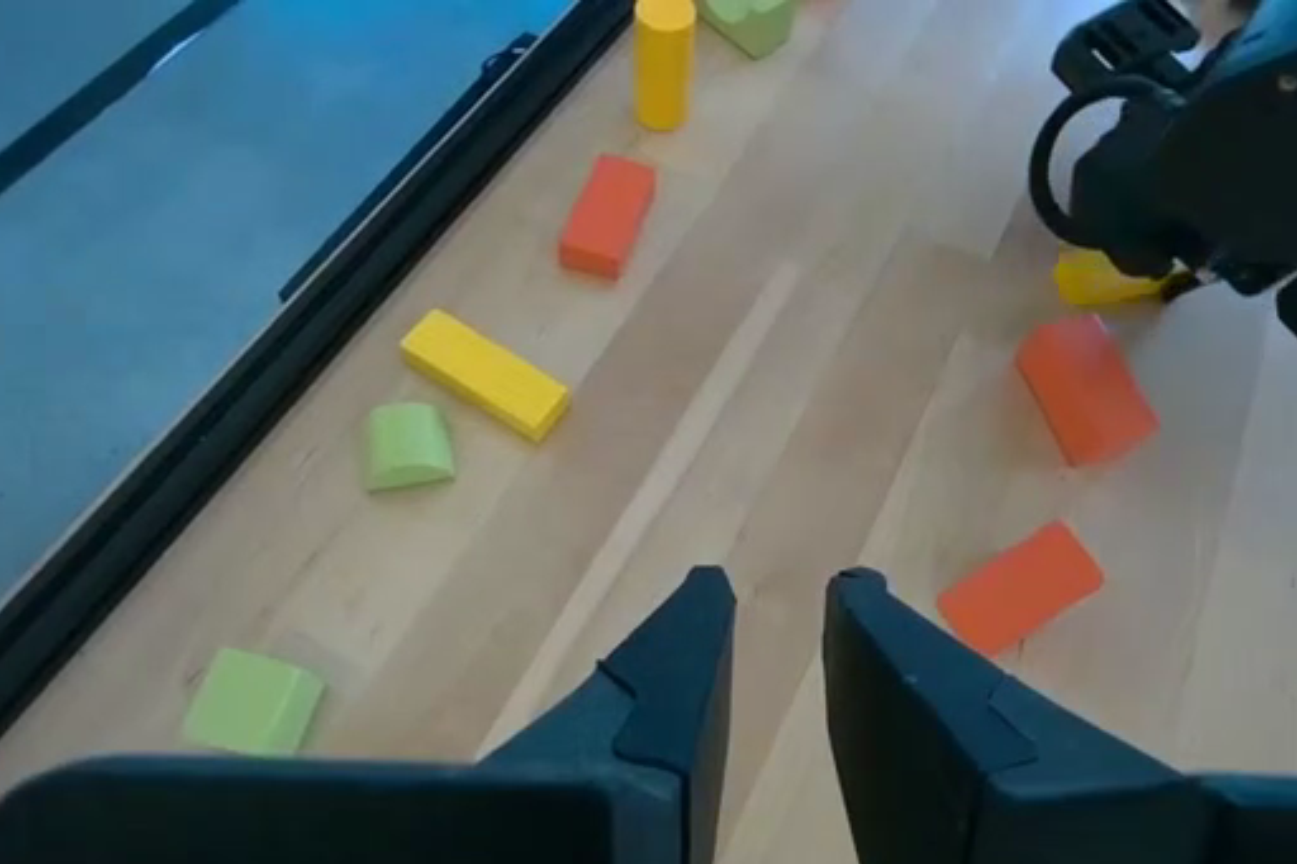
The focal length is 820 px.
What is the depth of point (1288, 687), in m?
0.333
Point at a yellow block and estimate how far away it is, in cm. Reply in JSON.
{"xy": [449, 353], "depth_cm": 35.0}
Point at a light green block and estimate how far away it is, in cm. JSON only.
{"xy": [409, 439], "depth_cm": 32.9}
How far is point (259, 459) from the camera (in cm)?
33.4
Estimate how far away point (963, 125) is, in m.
0.463
